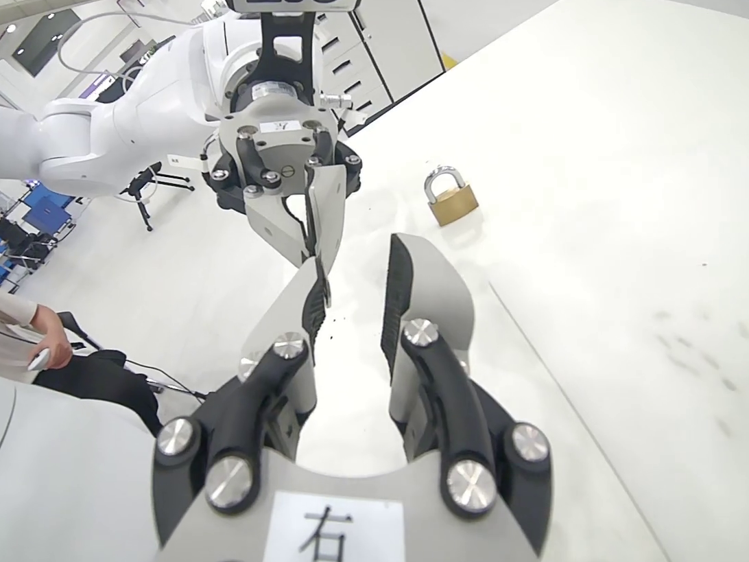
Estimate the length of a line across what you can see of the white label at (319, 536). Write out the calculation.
True size: about 2.2 cm
Edges: (268, 532), (404, 545)
Size in the image = sqrt((404 - 268)^2 + (545 - 532)^2) = 137 px
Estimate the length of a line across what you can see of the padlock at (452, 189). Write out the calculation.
True size: about 4.0 cm
Edges: (429, 202), (466, 183)
Size in the image = sqrt((466 - 429)^2 + (202 - 183)^2) = 42 px
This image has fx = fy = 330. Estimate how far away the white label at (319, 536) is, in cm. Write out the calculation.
Depth = focal length * true size / size in the image = 330 * 2.2 / 137 = 5.3 cm
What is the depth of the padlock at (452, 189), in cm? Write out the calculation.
Depth = focal length * true size / size in the image = 330 * 4.0 / 42 = 31.4 cm
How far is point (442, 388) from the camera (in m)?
0.072
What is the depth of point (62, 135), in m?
0.324
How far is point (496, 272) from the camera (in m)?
0.281
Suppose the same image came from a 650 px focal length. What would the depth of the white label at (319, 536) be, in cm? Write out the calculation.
Depth = focal length * true size / size in the image = 650 * 2.2 / 137 = 10.4 cm
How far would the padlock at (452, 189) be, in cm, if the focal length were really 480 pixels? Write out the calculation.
Depth = focal length * true size / size in the image = 480 * 4.0 / 42 = 45.7 cm
